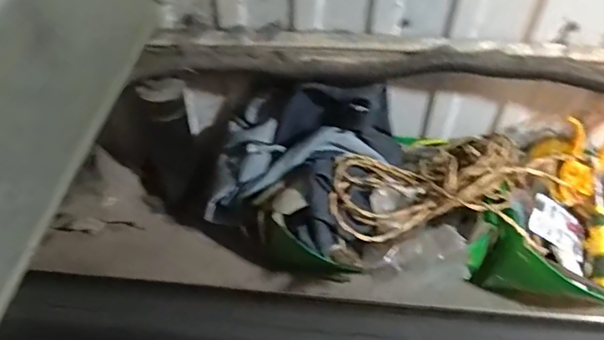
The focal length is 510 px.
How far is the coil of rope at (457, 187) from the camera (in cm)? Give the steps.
Edge pixels: (329, 204), (553, 172)
Actual size ≈ 33.9 cm
Size in the image = √((553 − 329)² + (204 − 172)²) = 226 px
Depth = focal length × actual size ÷ size in the image = 510 × 33.9 ÷ 226 = 76.5 cm
